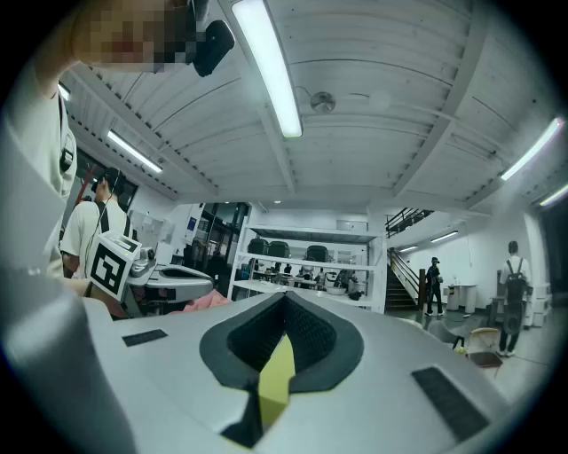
Between the spot at <346, 259> and the spot at <276, 260>, the nearer to the camera turns out to be the spot at <276, 260>.
The image puts the spot at <317, 194> at a depth of 2.5 metres.
Of the spot at <309, 264> and the spot at <302, 162>, the shallower in depth is the spot at <309, 264>.
The depth of the spot at <374, 212> is 2.1 metres.
The distance between the lens and the spot at <182, 269> is 0.2 metres.
